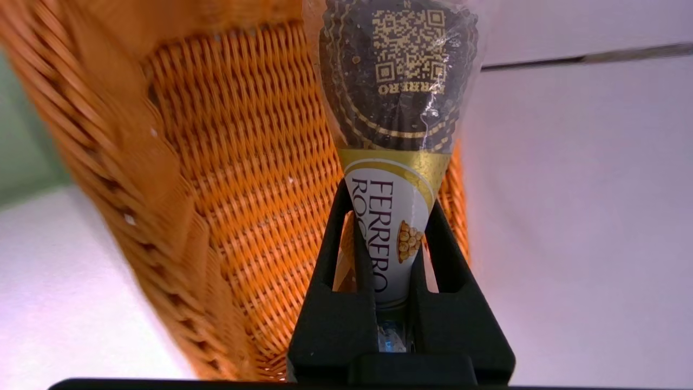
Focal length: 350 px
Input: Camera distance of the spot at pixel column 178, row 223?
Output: 5.9 in
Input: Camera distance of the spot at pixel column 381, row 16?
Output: 2.7 in
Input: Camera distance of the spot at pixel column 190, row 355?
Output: 5.6 in
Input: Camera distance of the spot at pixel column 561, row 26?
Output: 6.6 in
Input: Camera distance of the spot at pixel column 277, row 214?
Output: 9.4 in
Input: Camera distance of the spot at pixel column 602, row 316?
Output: 8.7 in
